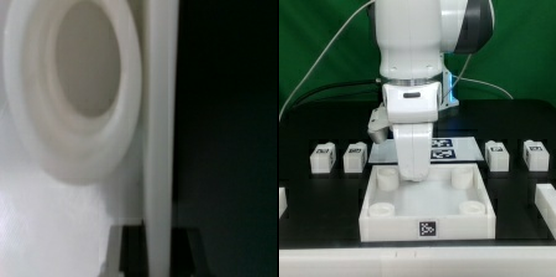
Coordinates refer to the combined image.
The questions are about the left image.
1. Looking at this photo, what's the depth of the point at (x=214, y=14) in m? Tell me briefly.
In this image, the depth of the point at (x=214, y=14) is roughly 0.093 metres.
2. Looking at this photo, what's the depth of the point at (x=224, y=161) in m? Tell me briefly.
In this image, the depth of the point at (x=224, y=161) is roughly 0.108 metres.
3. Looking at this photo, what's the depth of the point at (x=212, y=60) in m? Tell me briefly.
In this image, the depth of the point at (x=212, y=60) is roughly 0.097 metres.
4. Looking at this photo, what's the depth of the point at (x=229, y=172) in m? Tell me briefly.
In this image, the depth of the point at (x=229, y=172) is roughly 0.110 metres.
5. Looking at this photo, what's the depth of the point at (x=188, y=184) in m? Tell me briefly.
In this image, the depth of the point at (x=188, y=184) is roughly 0.110 metres.
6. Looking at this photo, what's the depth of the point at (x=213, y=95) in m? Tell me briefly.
In this image, the depth of the point at (x=213, y=95) is roughly 0.101 metres.
